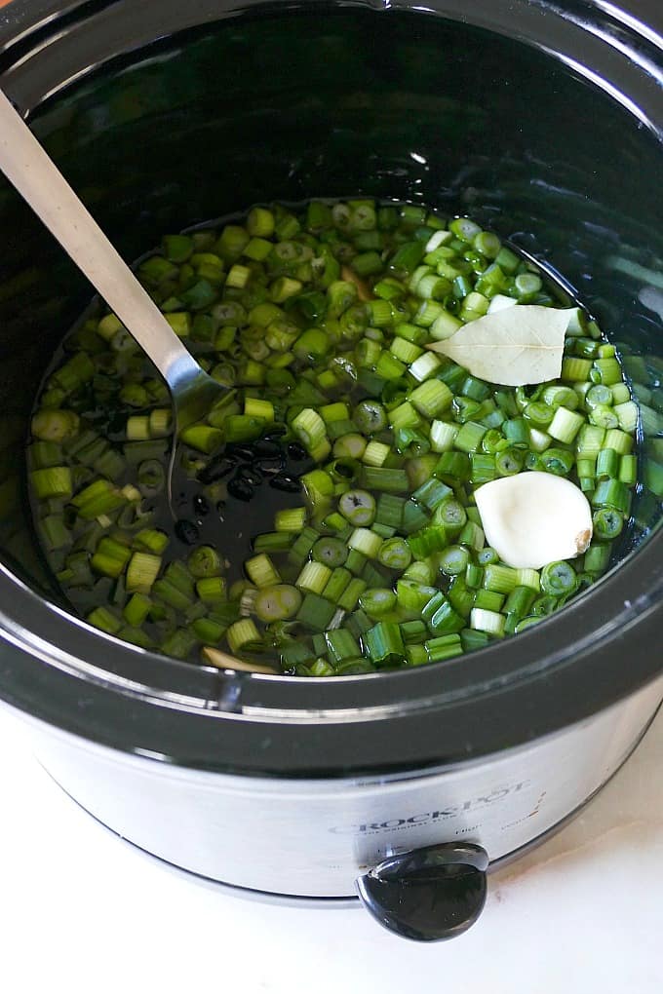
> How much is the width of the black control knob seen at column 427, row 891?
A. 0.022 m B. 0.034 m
B
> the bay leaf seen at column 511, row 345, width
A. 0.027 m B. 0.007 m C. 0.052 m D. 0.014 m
A
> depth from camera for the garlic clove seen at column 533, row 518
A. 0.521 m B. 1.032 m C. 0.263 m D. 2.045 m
A
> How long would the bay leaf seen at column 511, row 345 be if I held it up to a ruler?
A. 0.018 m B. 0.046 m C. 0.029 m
B
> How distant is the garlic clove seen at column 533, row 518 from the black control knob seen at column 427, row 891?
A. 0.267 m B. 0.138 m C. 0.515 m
B
